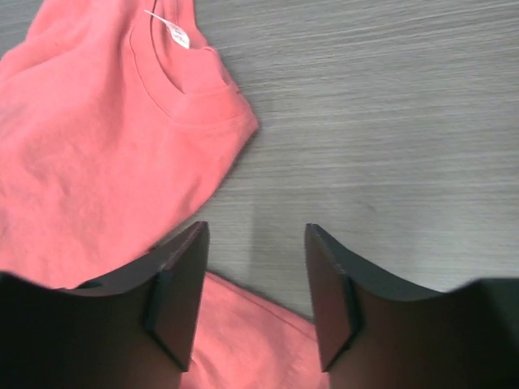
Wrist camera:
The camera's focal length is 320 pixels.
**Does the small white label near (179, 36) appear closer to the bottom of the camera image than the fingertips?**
No.

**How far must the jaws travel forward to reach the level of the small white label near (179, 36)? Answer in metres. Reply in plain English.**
Moving straight along its axis, the tool tip reaches the level of the small white label near (179, 36) after 0.165 m.

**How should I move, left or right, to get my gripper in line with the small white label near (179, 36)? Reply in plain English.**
To line up with the small white label near (179, 36), the gripper must shift left.

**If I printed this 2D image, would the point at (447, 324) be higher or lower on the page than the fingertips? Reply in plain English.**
The point at (447, 324) is lower in the 2D image.

